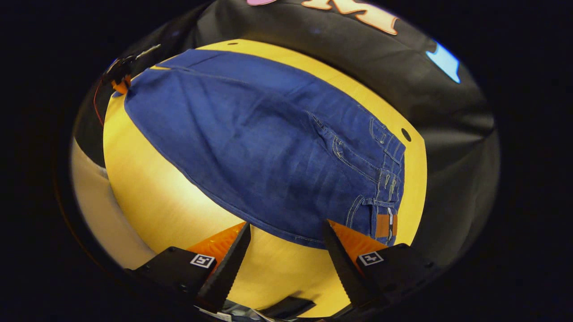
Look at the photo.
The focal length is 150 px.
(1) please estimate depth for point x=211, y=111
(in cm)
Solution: 19.7cm.
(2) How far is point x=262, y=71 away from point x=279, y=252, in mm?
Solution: 392mm.
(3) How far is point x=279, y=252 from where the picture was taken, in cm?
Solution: 15.0cm.
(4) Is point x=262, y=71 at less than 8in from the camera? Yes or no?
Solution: No.
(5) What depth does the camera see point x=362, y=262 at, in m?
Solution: 0.061m.
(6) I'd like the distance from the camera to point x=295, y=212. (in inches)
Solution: 6.8in.
